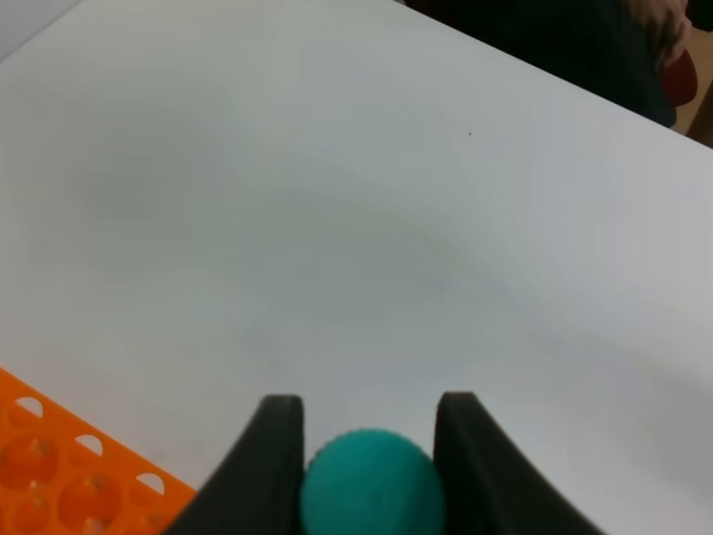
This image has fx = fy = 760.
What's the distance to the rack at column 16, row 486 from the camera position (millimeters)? 365
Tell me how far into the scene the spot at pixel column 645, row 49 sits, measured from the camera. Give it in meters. 0.993
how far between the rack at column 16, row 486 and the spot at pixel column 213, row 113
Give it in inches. 11.4
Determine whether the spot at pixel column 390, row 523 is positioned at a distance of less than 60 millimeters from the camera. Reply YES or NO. NO
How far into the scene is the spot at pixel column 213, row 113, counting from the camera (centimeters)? 54.7
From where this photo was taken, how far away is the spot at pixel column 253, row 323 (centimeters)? 44.9
